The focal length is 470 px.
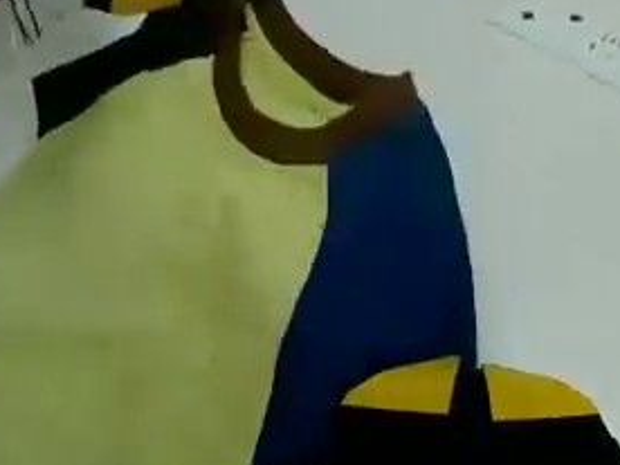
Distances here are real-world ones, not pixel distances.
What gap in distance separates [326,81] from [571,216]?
154mm

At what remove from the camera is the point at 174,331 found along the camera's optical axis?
22.5 centimetres

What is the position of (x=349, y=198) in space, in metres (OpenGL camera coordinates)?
(0.018, 0.016, -0.221)

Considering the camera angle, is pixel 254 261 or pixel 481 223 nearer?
pixel 481 223

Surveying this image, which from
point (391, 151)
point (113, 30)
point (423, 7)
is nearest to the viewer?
point (391, 151)

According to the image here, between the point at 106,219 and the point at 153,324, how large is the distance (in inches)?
3.32

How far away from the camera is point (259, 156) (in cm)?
26.4

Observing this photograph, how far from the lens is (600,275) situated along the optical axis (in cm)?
17.3

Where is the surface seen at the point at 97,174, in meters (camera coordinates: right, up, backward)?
(-0.148, 0.032, -0.302)

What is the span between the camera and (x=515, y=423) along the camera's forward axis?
0.084m

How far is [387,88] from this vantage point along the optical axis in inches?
9.86

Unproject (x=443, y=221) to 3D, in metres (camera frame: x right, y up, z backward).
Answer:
(0.056, 0.004, -0.194)

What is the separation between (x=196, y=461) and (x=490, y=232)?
168mm

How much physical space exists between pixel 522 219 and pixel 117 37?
16.39 inches

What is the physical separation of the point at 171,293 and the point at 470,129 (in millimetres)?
178

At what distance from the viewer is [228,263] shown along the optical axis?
0.233 m

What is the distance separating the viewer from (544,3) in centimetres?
27.4

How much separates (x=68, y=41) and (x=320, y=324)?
476 mm

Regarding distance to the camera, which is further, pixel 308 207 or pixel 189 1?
pixel 189 1

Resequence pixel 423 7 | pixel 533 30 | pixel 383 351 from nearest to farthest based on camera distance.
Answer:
pixel 383 351, pixel 533 30, pixel 423 7

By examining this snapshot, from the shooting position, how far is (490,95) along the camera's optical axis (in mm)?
243

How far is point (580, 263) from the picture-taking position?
17.9cm

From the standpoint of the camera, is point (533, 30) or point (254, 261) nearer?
point (254, 261)
